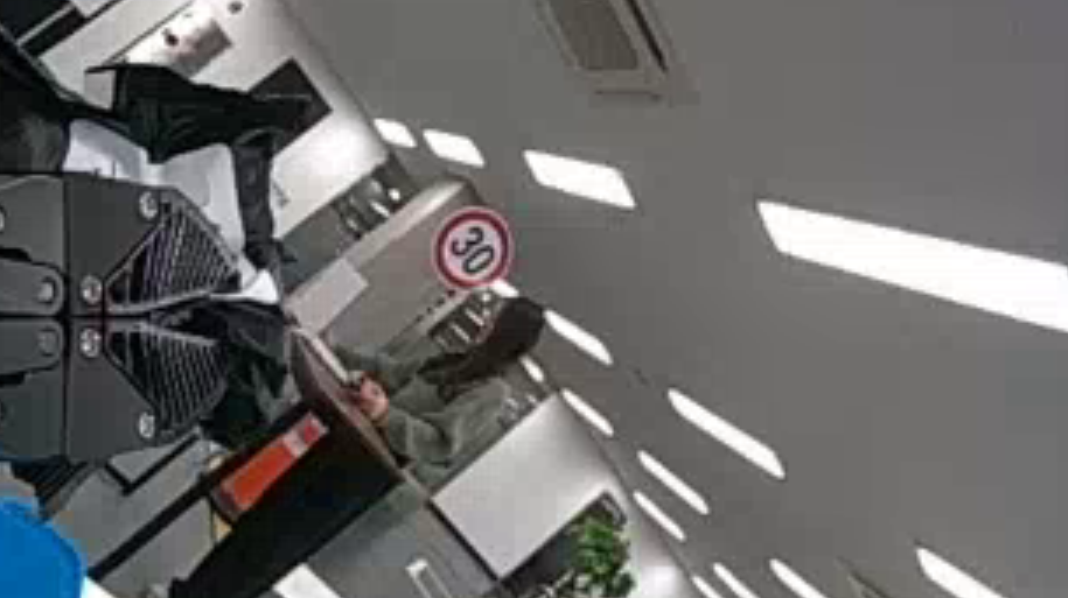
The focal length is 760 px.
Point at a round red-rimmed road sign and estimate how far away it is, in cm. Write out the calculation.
Position in the image: (474, 236)
Edges: (436, 256), (508, 238)
Apparent span = sqrt((508 - 436)**2 + (256 - 238)**2) = 74 px
Actual span ~ 40.4 cm
Depth = focal length * actual span / apparent span = 760 * 40.4 / 74 = 414.9 cm
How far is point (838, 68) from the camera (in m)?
2.350
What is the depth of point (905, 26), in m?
2.054
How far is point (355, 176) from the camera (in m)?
7.720
